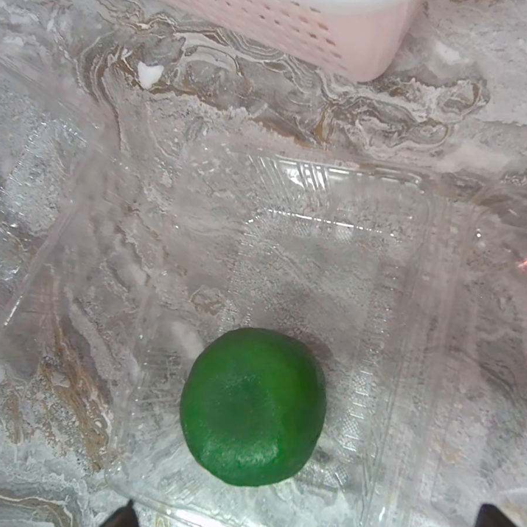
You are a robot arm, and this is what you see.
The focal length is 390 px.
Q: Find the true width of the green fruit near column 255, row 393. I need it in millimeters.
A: 65
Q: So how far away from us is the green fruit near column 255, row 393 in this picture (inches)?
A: 6.9
